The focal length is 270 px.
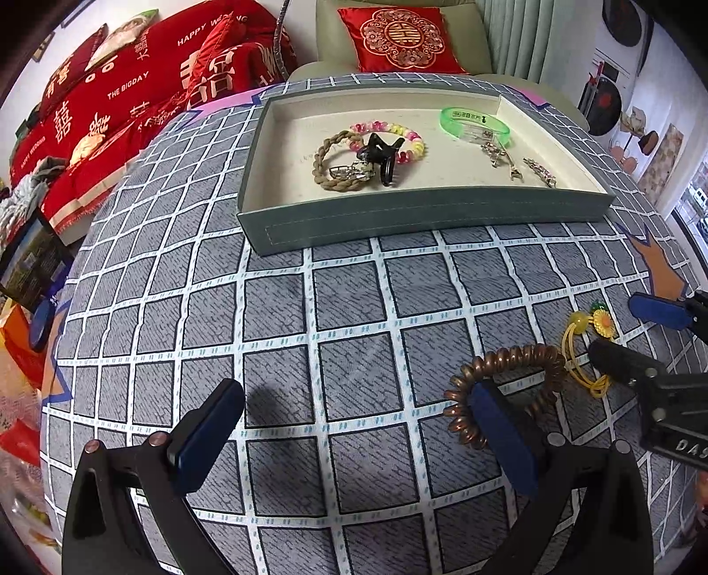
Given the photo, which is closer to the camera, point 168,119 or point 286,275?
point 286,275

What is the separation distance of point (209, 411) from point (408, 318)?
9.7cm

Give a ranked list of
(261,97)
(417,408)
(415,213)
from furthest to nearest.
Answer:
(261,97) > (415,213) > (417,408)

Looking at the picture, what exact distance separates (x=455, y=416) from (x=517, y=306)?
70 millimetres

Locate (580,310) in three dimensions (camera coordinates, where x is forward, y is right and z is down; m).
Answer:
(0.128, 0.139, 0.005)

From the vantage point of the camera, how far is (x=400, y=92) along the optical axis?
23.8 centimetres

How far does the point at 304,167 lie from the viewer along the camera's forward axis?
192 millimetres

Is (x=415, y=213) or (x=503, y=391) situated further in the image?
(x=415, y=213)

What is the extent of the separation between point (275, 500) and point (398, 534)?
0.05 m

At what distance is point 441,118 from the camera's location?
0.22 metres

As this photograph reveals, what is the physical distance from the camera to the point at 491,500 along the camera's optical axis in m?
0.09

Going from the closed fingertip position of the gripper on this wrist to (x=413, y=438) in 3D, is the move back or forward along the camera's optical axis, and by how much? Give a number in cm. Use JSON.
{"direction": "back", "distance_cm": 2.7}

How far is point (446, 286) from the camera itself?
0.458ft

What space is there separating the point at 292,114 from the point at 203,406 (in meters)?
0.29

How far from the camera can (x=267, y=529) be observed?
3.31 inches

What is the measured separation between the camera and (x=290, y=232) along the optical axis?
0.462 feet

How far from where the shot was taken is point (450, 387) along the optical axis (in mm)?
114

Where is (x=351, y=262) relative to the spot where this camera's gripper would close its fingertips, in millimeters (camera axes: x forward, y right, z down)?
(17, -3, -56)

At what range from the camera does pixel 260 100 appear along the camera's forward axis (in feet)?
1.02

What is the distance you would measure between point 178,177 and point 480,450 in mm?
329

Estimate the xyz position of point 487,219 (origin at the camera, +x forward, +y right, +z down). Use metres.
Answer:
(0.155, 0.083, -0.053)

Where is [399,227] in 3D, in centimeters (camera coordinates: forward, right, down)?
(15.1, 2.5, -4.3)

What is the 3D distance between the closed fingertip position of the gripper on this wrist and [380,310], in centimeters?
3.3

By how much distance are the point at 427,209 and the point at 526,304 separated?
0.253ft

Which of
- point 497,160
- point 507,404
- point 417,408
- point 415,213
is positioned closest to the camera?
point 507,404

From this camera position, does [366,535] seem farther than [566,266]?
No

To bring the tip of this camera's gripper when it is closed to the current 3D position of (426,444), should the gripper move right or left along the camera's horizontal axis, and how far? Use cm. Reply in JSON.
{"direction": "right", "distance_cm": 3.0}
